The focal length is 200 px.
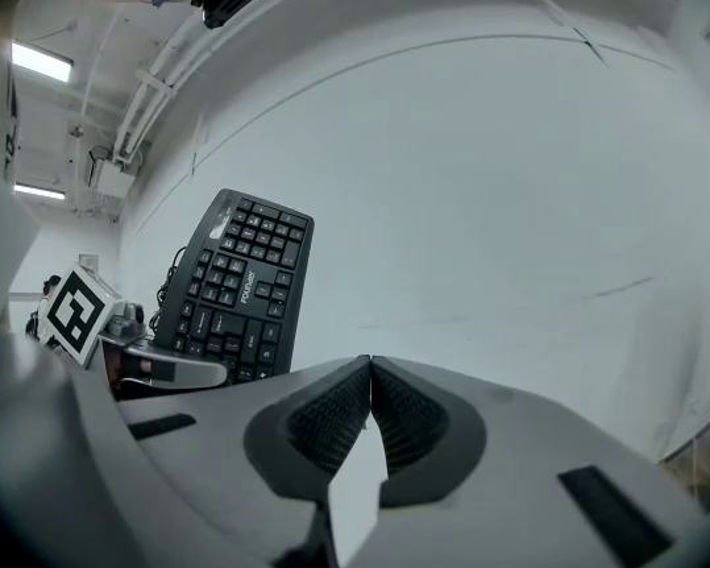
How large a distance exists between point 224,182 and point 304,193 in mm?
589

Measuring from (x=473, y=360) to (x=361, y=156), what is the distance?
714mm

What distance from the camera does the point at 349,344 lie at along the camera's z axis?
0.62m

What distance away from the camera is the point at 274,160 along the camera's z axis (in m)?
0.73

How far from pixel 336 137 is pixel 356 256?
0.45 metres

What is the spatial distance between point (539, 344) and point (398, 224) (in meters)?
0.52

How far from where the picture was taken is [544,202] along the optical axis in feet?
1.22

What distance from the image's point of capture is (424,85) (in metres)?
0.48

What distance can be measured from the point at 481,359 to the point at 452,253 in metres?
0.30

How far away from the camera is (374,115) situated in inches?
21.90

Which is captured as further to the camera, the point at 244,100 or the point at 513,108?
the point at 244,100

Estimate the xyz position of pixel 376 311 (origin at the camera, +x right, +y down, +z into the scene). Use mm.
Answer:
(61, 82, 582)

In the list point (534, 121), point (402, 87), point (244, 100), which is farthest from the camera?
point (244, 100)

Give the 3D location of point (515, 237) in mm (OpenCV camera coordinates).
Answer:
(418, -113, 417)

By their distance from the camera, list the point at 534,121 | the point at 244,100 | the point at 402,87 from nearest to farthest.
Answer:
the point at 534,121 < the point at 402,87 < the point at 244,100

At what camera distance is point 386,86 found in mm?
532

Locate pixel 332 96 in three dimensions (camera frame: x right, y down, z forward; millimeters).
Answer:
(-108, -768, 621)

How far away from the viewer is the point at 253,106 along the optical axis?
0.82 m

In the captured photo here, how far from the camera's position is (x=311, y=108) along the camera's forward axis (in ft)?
2.17

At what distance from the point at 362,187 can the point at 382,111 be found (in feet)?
1.01

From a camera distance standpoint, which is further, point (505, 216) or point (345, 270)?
point (345, 270)

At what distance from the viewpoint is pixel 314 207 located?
65.7 cm

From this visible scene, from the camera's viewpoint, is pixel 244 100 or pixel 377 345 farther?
pixel 244 100
